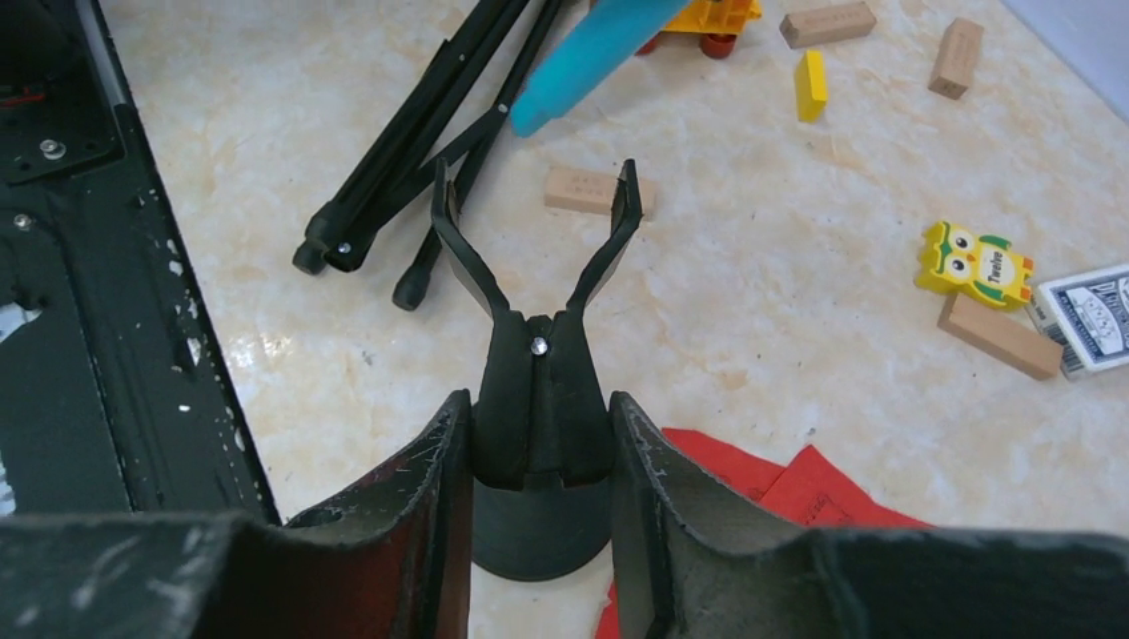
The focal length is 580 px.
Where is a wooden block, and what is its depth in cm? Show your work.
Position in the image: (1028, 352)
Opposite edges: (945, 306), (1058, 367)
Size in pixels = √((1058 − 945)² + (367 − 306)²) = 128 px
Actual size ≈ 8.0 cm
Depth = focal length × actual size / size in pixels = 580 × 8.0 / 128 = 36.2 cm
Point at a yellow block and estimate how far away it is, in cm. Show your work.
Position in the image: (810, 69)
Opposite edges: (808, 49), (813, 121)
Size in pixels = √((813 − 808)² + (121 − 49)²) = 72 px
Actual size ≈ 5.6 cm
Depth = focal length × actual size / size in pixels = 580 × 5.6 / 72 = 45.1 cm
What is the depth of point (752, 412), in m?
0.362
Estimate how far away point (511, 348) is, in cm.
13.1
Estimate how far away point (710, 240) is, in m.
0.405
